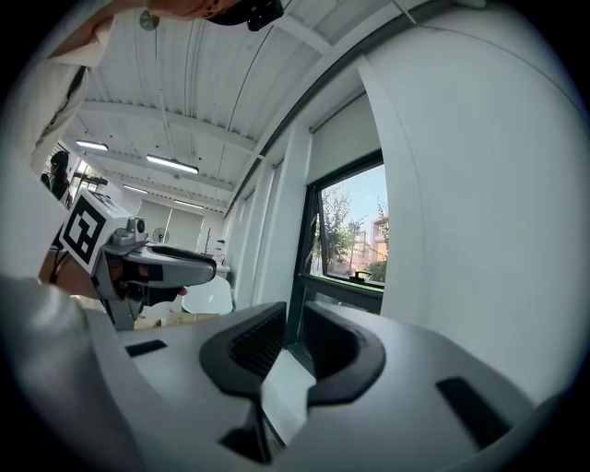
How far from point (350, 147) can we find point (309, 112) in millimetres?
749

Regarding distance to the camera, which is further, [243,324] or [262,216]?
[262,216]

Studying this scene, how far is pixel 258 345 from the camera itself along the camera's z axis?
6.6cm

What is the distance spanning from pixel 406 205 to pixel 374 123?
737 mm

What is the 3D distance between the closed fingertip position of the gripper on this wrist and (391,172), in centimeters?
45.7

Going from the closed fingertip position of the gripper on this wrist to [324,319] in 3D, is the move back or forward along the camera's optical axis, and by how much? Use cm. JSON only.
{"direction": "back", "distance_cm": 2.7}

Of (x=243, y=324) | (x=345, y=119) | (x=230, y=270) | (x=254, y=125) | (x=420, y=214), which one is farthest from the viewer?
(x=230, y=270)

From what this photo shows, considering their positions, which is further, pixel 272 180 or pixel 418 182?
pixel 272 180

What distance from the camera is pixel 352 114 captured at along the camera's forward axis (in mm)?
842

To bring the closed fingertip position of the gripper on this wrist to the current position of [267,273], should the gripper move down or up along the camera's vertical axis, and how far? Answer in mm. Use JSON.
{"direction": "down", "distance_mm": 227}

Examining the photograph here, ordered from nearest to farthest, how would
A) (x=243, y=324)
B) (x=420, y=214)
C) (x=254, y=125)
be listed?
(x=243, y=324) → (x=420, y=214) → (x=254, y=125)

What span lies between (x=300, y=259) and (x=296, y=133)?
1.196m

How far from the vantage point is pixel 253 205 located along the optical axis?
1.877m

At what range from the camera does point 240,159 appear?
2407mm

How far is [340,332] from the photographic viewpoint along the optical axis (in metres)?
0.065

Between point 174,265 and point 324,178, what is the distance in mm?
1077

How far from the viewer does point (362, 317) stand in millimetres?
70

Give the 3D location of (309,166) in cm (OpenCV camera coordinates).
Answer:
(12.3, -61.5, 120.3)

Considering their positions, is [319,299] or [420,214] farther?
[319,299]

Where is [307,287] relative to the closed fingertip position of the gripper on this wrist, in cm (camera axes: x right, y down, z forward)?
(9.1, 33.9, 86.1)

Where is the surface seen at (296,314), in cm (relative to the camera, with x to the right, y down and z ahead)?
(0.4, 66.1, 102.9)

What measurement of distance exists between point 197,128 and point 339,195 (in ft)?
7.097

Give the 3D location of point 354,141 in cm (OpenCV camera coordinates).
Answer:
(39.2, -61.5, 79.3)

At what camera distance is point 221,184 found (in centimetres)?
332.7

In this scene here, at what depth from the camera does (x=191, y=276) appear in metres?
0.130

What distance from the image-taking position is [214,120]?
1.503 m

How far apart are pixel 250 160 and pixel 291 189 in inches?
62.08
